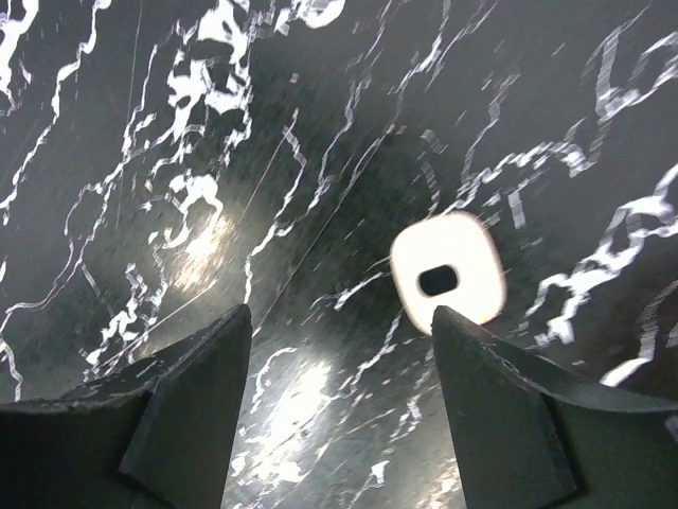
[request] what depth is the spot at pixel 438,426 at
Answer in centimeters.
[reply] ~20.8 centimeters
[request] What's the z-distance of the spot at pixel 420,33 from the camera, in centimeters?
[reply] ~20.3 centimeters
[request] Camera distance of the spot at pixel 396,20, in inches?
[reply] ~8.0 inches
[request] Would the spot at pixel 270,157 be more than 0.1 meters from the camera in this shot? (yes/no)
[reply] yes
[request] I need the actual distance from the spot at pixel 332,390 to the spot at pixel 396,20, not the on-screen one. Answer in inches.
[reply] ~7.4 inches
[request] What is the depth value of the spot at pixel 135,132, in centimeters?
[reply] ~21.3 centimeters
